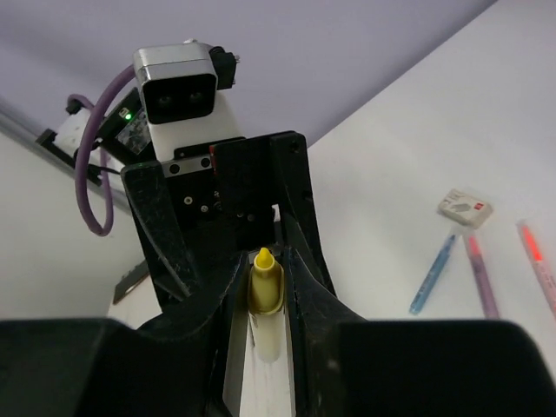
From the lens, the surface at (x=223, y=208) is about 22.7 cm away.
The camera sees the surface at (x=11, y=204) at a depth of 78.2 cm.
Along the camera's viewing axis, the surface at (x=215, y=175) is 22.4 cm out.
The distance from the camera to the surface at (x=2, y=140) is 69.2 cm.
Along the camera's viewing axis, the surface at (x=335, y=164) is 64.7 cm out.
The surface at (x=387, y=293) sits 42.5 cm from the camera.
